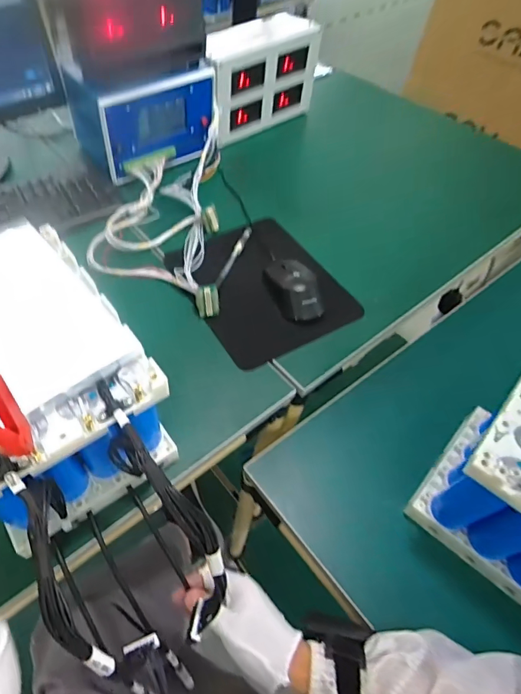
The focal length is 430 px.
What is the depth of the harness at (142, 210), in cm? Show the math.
Endpoints: (214, 102), (137, 278)
Physical size ≈ 30.6 cm
Size in pixels = √((214 − 137)² + (278 − 102)²) = 192 px
Distance = focal length × physical size / size in pixels = 430 × 30.6 / 192 = 68.5 cm
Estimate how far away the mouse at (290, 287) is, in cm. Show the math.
Endpoints: (281, 259), (312, 321)
Physical size ≈ 9.7 cm
Size in pixels = √((312 − 281)² + (321 − 259)²) = 69 px
Distance = focal length × physical size / size in pixels = 430 × 9.7 / 69 = 60.4 cm
